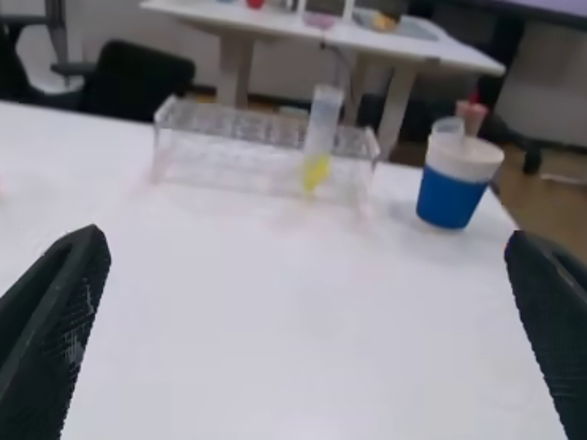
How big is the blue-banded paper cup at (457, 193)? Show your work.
Real size ≈ 9.8 cm
Endpoints: (451, 227), (468, 138)
Size in the image = sqrt((468 - 451)^2 + (227 - 138)^2) = 91 px
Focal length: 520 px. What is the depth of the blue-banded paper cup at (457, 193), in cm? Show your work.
Distance = focal length * real size / size in the image = 520 * 9.8 / 91 = 56.0 cm
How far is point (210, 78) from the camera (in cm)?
329.2
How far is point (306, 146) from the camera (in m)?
0.548
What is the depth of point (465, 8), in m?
2.838
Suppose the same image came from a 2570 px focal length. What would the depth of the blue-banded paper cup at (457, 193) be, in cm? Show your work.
Distance = focal length * real size / size in the image = 2570 * 9.8 / 91 = 276.8 cm
